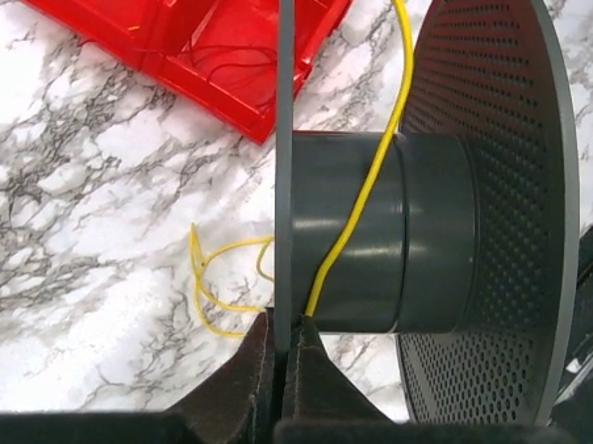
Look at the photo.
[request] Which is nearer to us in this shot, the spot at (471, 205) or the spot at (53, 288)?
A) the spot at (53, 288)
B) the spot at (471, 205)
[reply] B
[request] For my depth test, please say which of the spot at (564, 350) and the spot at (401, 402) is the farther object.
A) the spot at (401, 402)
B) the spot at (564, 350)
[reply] A
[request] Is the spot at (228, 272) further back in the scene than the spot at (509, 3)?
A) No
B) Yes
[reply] B
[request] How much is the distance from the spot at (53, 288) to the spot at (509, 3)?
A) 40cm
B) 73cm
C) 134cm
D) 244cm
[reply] A
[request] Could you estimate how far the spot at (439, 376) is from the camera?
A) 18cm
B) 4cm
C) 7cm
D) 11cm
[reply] A
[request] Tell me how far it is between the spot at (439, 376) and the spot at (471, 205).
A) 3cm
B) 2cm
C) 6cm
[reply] C
